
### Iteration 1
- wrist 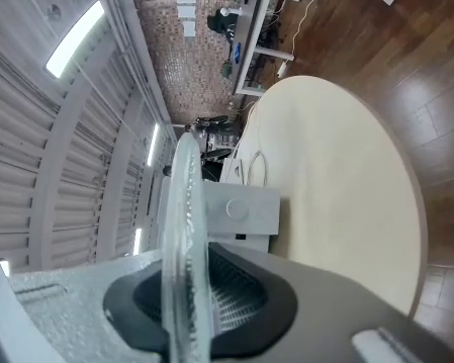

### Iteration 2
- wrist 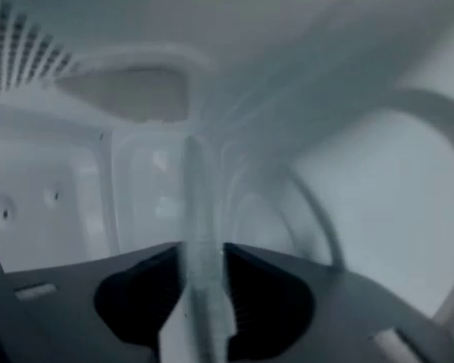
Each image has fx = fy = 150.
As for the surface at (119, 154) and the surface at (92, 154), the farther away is the surface at (119, 154).
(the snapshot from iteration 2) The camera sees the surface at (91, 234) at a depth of 0.5 feet.
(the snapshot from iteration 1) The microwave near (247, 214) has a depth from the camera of 0.9 feet.
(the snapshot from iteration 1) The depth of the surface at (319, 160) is 0.7 feet.
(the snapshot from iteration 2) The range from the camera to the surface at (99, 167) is 0.6 feet.
